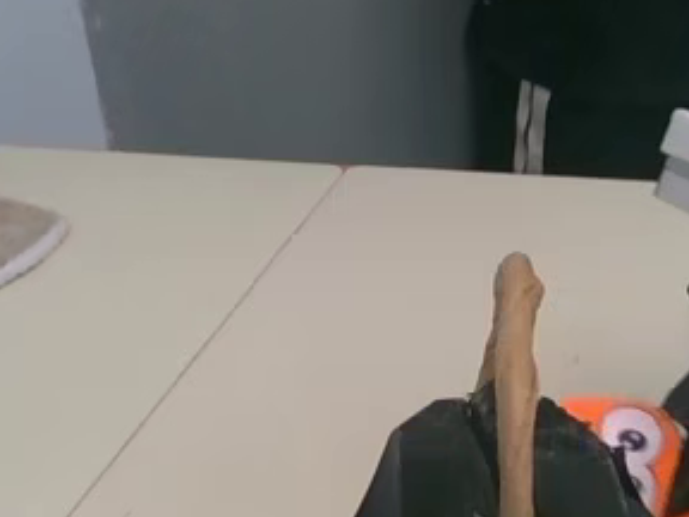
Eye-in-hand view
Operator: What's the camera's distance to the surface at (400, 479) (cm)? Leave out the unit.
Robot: 7.1
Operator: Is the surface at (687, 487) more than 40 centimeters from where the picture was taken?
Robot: no
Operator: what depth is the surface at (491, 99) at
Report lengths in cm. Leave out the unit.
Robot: 99.3
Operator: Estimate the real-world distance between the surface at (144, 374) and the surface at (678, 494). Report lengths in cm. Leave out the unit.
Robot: 26.8
